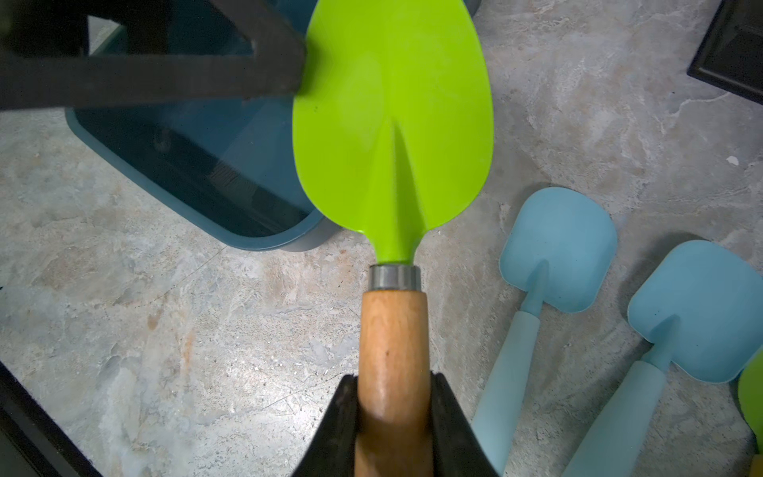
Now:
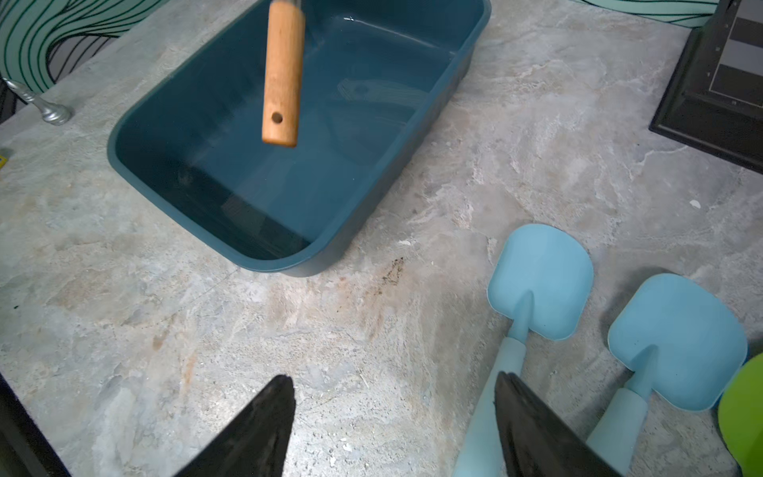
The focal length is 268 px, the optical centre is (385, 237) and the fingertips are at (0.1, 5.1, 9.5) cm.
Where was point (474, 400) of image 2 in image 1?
[484, 374]
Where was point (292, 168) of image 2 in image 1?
[281, 130]
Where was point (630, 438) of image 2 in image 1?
[646, 409]
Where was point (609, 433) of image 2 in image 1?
[623, 404]
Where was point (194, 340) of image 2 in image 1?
[191, 318]
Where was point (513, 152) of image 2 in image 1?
[530, 105]
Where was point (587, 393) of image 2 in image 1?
[602, 365]
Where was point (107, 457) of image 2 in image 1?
[114, 434]
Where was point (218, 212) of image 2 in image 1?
[204, 182]
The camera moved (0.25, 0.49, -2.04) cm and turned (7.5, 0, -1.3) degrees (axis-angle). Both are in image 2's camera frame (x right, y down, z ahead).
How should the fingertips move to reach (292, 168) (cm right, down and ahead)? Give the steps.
Same point in image 1: (281, 130)
Lens distortion: small
With the camera's turn undone = (281, 130) rotated by (-7.5, 0, 1.3) degrees = (287, 167)
Disparity in x = 287 − 292 = -5 px, too small to triangulate
Estimated depth ≈ 29.0 cm
Right of the camera ≈ -10.1 cm
Down from the camera ≈ -6.9 cm
From the fingertips = (right, down, depth) − fingertips = (-10.1, -6.9, 29.0) − (0.1, 5.1, 9.5) = (-10.2, -12.0, 19.5) cm
Would the fingertips close on that exact spot? no
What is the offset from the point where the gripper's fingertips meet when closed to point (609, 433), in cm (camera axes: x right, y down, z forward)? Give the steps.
Same point in image 1: (623, 404)
Lens distortion: small
With the camera's turn undone = (623, 404) rotated by (-7.5, 0, 1.3) degrees = (642, 464)
Disparity in x = 642 − 609 = 33 px
Pixels from centre = 642 − 385 = 257 px
Depth = (focal length × move right − pixels from centre × move ahead) ÷ disparity = (268 × 0.25 − 257 × (-2.04)) ÷ 33 = (67 − (-524.28)) ÷ 33 = 591.28 ÷ 33 = 17.9 cm
Right of the camera ≈ 14.9 cm
Down from the camera ≈ 12.3 cm
From the fingertips = (right, down, depth) − fingertips = (14.9, 12.3, 17.9) − (0.1, 5.1, 9.5) = (14.8, 7.2, 8.4) cm
Would the fingertips close on that exact spot? no
